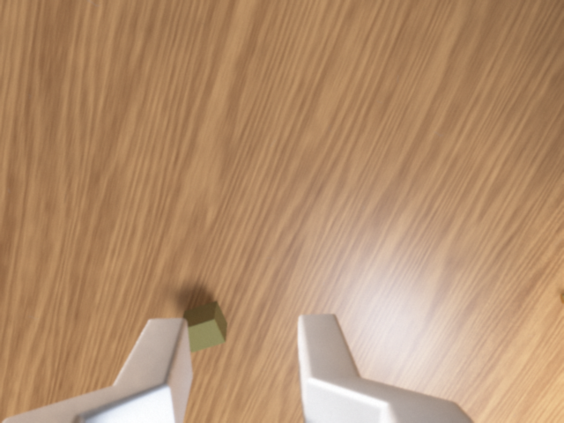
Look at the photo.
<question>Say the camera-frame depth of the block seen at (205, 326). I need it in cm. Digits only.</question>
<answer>34.2</answer>
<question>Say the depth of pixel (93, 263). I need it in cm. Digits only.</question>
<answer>34.6</answer>
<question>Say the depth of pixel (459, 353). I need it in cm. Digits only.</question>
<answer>40.0</answer>
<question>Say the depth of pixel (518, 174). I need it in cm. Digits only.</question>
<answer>33.7</answer>
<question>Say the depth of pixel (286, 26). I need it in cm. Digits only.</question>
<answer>28.9</answer>
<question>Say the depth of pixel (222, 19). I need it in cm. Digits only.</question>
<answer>28.5</answer>
